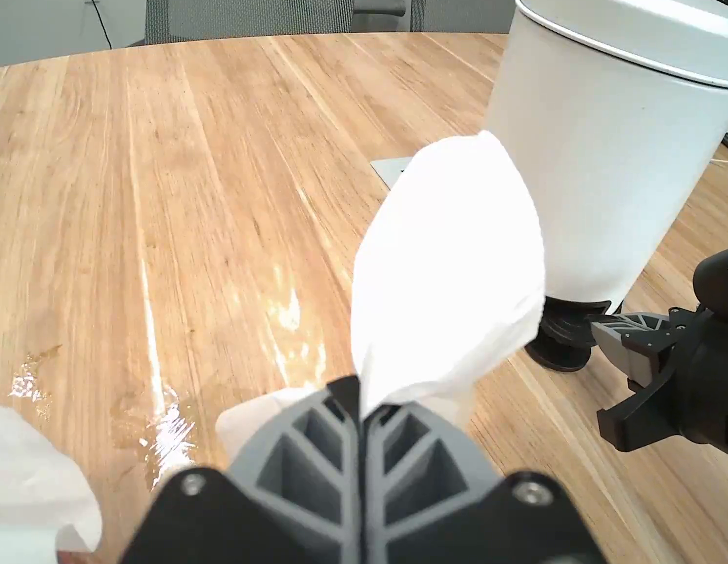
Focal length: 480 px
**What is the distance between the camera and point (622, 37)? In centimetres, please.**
24.2 cm.

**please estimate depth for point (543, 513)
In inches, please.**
2.8 in.

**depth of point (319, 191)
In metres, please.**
0.518 m.

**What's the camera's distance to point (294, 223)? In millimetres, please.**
473 mm.

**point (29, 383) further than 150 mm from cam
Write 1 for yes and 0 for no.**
1

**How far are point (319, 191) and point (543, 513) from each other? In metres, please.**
0.473 m.

